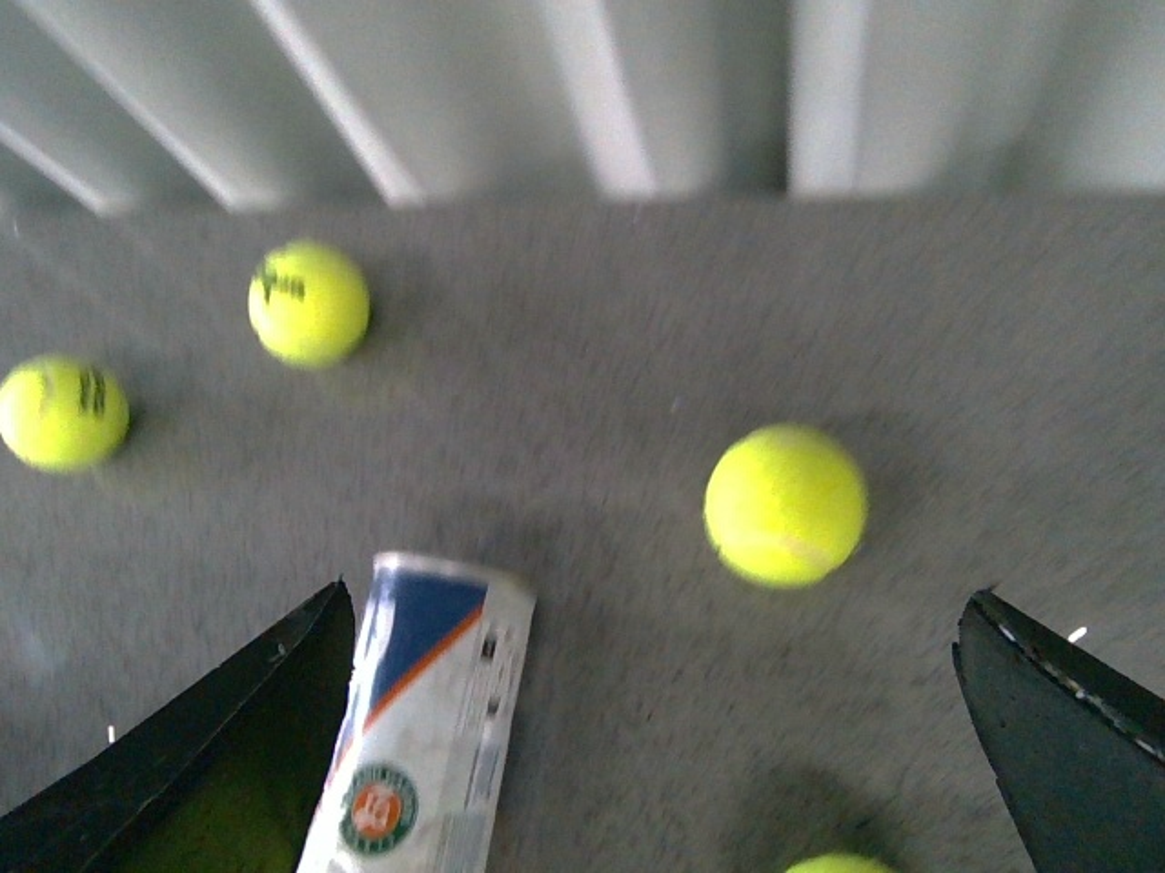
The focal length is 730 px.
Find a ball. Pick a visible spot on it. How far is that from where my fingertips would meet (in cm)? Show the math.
Where the fingertips would meet: pixel (640, 608), depth ≈ 10.0 cm
Ball: pixel (787, 501), depth ≈ 29.0 cm
Ahead = object depth - fingertip depth = 29.0 - 10.0 = 19.0 cm
Right of the fingertips ≈ 7.3 cm
Down from the fingertips ≈ 0.0 cm
Total distance = √(ahead² + right² + down²) = √(19.0² + 7.3² + 0.0²) = 20.4 cm
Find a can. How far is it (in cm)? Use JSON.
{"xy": [419, 759], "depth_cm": 27.8}
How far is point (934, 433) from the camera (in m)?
0.35
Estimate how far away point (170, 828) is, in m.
0.06
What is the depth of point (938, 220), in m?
0.40
